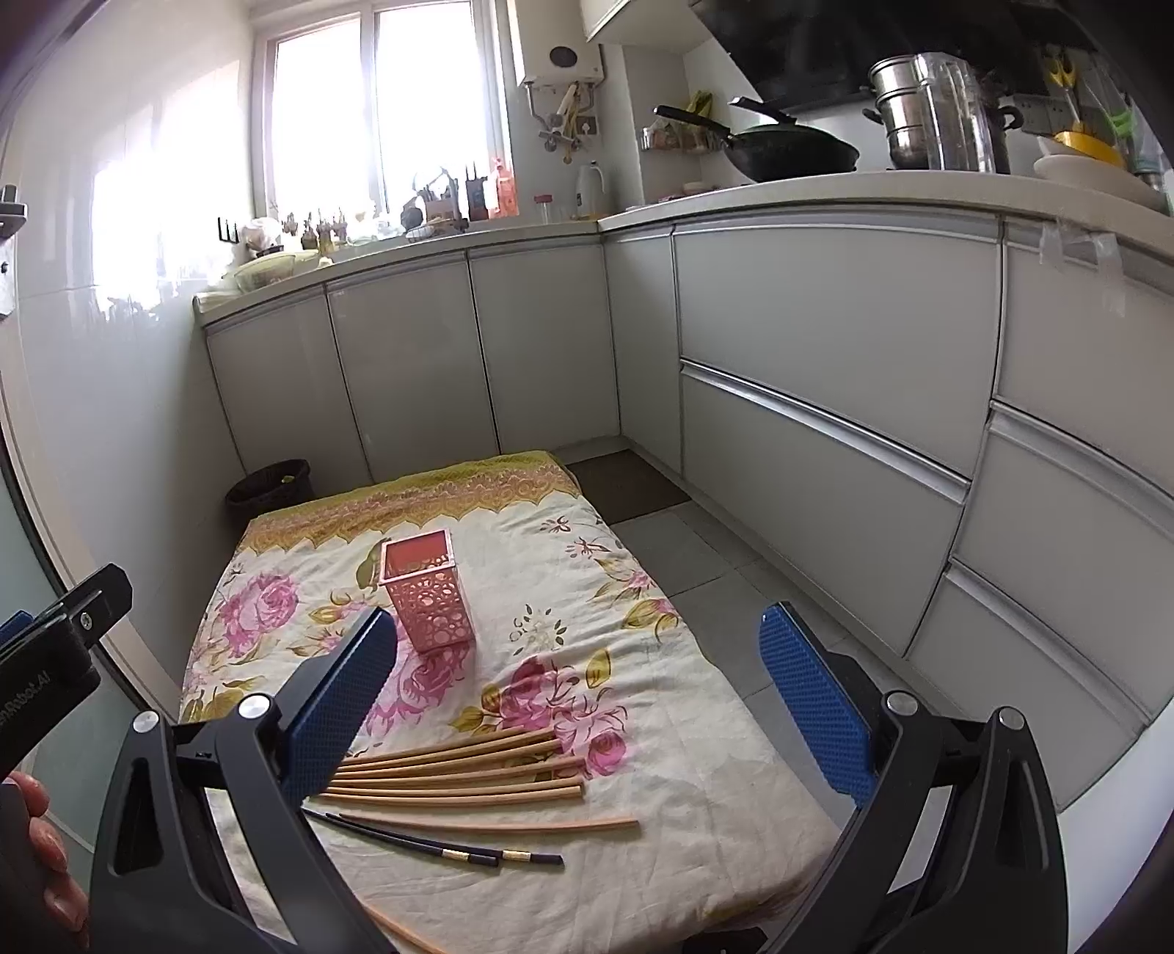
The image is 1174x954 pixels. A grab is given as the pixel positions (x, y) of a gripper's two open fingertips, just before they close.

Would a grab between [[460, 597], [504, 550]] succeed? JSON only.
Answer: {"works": false, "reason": "slips"}

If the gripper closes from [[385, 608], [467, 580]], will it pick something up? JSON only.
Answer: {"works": true}

